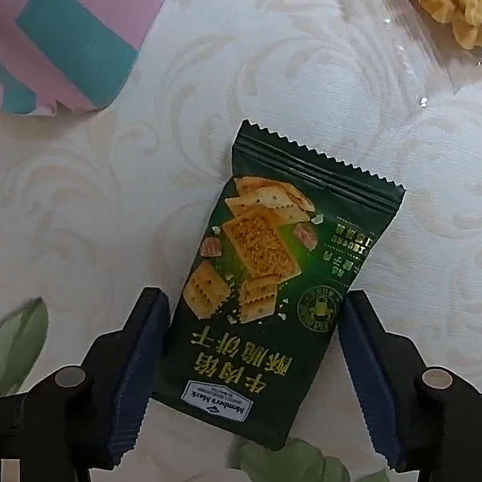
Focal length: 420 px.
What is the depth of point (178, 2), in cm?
13.2
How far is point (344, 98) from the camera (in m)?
0.129
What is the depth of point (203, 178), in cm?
12.9
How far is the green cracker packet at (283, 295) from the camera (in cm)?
11.6
